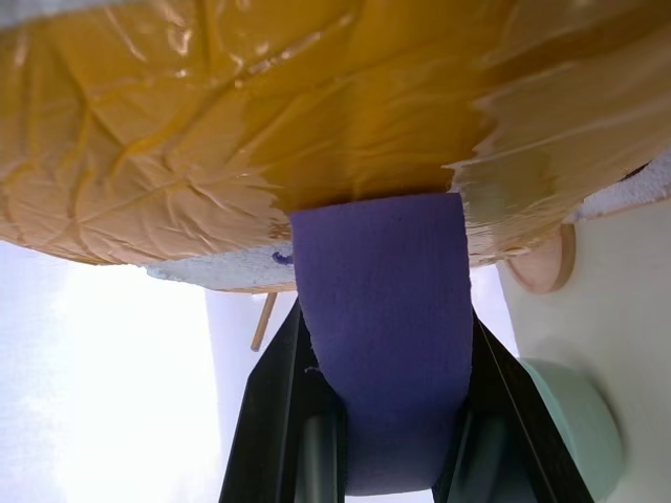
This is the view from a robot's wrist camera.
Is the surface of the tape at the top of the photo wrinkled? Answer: Yes, it is.
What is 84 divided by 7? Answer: 12
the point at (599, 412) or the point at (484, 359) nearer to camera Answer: point at (484, 359)
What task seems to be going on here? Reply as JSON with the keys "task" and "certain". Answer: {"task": "holding or moving a gripper close to a tape-wrapped object", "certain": false}
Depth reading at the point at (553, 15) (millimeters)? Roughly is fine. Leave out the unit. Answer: 41
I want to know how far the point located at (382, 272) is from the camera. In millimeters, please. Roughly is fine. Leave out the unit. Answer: 57
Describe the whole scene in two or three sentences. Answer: A large object wrapped in shiny, wrinkled brown tape fills the top of the view, with a flat purple piece below it between black gripper parts. Behind them are pale surfaces, a thin brown stick, a round tan object and part of a rounded pale green object. The area at the lower left is very bright.
